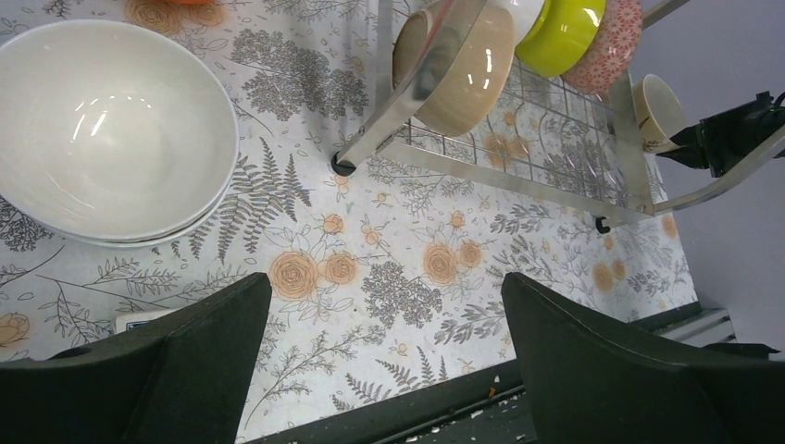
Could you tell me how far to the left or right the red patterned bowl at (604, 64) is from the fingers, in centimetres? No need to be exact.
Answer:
right: 24 cm
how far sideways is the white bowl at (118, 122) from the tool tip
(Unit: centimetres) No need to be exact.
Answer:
left: 17 cm
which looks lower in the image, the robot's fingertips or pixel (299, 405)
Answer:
pixel (299, 405)
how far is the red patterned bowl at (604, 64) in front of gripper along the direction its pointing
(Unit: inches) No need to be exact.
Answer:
roughly 13 in
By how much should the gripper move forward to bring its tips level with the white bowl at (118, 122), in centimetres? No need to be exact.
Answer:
roughly 12 cm
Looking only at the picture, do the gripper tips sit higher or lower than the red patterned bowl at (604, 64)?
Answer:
lower
